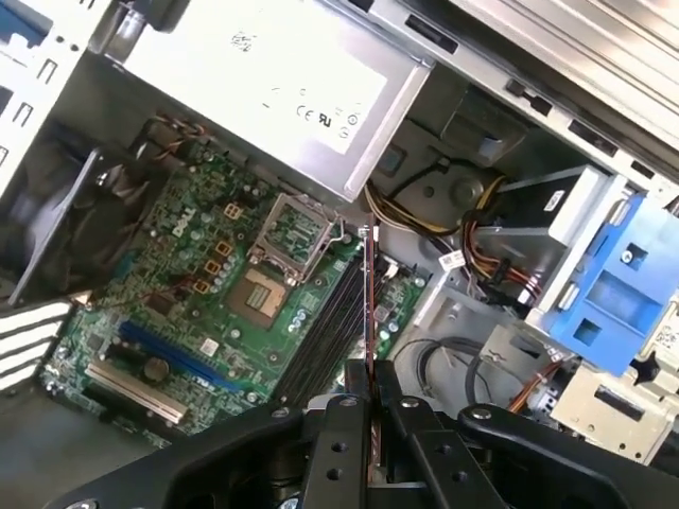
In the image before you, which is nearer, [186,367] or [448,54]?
[448,54]

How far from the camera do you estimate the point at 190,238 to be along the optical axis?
345 millimetres

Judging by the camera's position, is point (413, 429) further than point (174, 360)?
No

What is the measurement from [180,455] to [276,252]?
0.257 m

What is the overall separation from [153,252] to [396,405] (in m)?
0.287

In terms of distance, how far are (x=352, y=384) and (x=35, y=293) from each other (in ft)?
0.595

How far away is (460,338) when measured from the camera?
367 millimetres

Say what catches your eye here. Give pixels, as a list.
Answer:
- ram (368, 301)

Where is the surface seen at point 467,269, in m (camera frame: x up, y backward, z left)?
(-0.008, -0.328, -0.099)

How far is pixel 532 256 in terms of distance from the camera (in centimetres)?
27.5

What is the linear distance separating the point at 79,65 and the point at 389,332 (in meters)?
0.275

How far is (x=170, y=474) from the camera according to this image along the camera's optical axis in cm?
8.2

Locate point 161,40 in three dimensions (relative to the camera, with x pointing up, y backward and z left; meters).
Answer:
(0.104, -0.197, 0.085)

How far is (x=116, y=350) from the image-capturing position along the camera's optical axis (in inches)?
13.42

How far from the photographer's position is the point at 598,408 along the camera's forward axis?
215 mm

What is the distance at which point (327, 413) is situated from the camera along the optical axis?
110 millimetres

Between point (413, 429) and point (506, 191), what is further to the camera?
point (506, 191)

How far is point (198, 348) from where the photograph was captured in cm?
35.2
